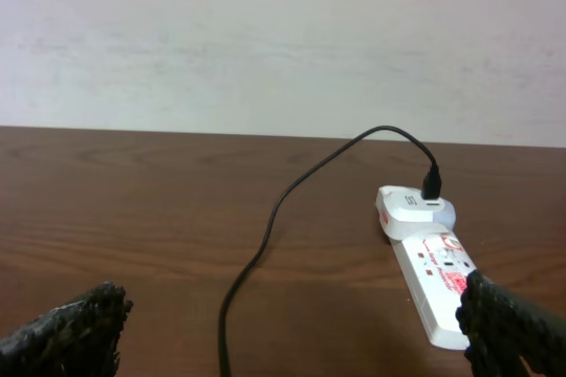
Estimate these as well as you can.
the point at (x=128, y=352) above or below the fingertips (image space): below
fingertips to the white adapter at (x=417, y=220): 268 millimetres
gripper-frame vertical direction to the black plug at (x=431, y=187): down
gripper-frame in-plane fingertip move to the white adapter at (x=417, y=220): 129 millimetres right, 95 millimetres down
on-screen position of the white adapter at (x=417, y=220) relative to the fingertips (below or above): above
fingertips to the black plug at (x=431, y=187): 285 millimetres
